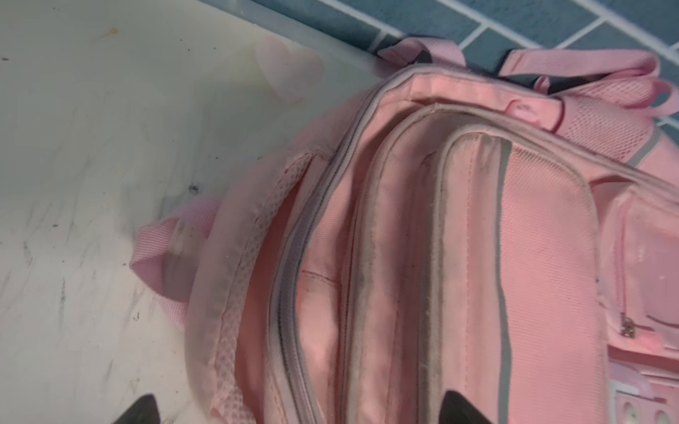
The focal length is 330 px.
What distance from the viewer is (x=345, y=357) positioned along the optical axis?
0.534 ft

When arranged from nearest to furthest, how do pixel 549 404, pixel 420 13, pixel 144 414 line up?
pixel 144 414 < pixel 549 404 < pixel 420 13

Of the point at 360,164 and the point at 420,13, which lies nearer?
the point at 360,164

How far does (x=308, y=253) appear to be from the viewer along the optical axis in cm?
16.6

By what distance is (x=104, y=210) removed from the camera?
0.570 feet

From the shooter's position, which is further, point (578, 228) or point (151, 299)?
point (578, 228)

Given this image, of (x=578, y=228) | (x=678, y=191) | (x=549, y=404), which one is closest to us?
(x=549, y=404)

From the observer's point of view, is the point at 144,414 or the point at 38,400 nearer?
the point at 144,414

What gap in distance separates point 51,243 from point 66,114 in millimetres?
71

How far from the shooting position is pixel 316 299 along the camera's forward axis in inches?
6.46

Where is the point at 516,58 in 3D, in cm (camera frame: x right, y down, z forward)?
(14.1, -11.7, 29.5)

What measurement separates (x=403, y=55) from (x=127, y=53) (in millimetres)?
216

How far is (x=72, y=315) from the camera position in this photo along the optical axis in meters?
0.157

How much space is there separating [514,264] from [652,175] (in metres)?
0.209

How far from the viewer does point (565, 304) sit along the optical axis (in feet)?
0.737

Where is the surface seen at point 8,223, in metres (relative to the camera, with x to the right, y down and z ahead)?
(-0.174, 0.005, 0.153)

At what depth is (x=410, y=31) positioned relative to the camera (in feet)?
0.927

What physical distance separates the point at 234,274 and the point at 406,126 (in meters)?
0.136

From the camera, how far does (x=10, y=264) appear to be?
150mm

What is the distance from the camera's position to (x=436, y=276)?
0.565 ft

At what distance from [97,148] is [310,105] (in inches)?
5.64

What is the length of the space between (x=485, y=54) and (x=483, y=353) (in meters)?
0.229

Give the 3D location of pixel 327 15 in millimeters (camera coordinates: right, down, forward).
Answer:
(-12, -149, 273)
